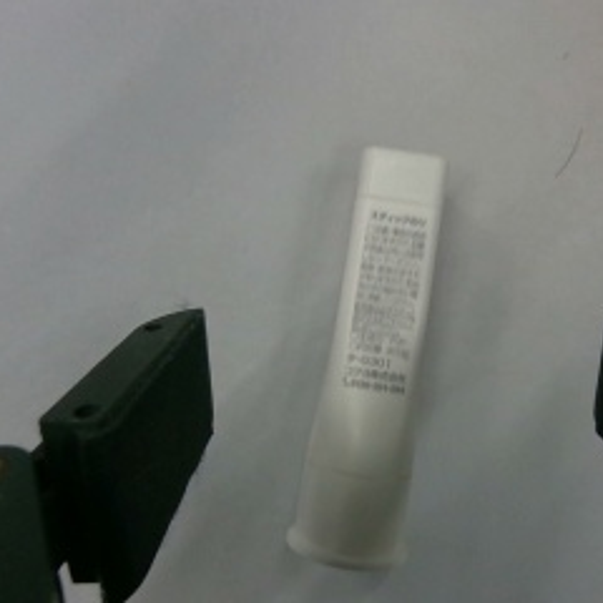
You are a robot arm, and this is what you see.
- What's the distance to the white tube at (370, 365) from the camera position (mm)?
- ~115 mm
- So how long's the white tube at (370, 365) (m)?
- ~0.087 m
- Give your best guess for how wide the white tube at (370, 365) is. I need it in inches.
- ~0.8 in
